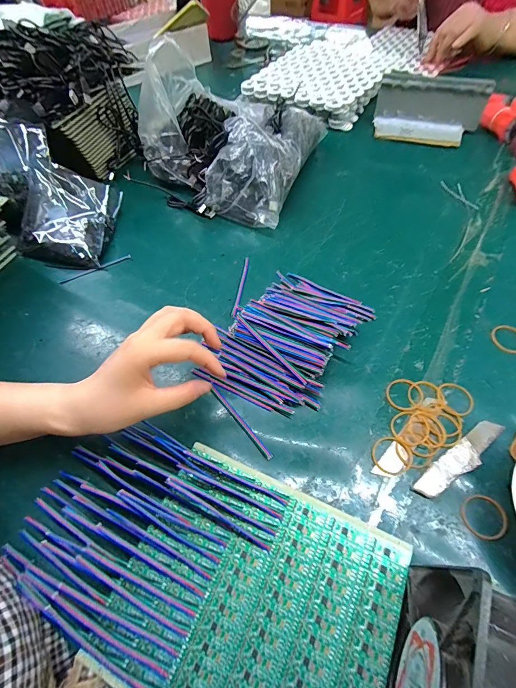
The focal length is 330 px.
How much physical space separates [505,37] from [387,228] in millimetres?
557

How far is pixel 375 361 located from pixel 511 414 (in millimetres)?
127

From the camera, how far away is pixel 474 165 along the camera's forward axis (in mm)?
505

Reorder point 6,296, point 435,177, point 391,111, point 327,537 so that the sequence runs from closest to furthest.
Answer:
1. point 327,537
2. point 6,296
3. point 435,177
4. point 391,111

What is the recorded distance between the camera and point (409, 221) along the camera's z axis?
0.46 meters

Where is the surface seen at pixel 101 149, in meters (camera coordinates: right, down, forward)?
(-0.257, -0.321, 0.544)

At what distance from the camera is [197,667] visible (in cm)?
22.7

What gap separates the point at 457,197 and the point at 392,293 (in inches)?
8.35

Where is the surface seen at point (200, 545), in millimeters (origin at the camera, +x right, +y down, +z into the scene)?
(-46, 161, 266)

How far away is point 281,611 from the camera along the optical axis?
239 mm

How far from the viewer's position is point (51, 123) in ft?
1.52

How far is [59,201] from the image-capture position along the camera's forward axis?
0.45 m

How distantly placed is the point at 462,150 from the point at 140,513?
0.67 metres

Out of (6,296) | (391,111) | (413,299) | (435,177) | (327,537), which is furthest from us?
(391,111)

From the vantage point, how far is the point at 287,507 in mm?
275

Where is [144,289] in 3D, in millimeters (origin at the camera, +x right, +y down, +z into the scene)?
(-148, -71, 432)

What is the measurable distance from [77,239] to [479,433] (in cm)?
52.7

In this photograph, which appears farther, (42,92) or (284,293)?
(42,92)

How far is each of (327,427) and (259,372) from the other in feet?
0.28

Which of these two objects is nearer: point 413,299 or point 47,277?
point 413,299

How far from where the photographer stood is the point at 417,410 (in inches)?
12.31

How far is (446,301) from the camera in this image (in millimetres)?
379

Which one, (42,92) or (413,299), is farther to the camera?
(42,92)
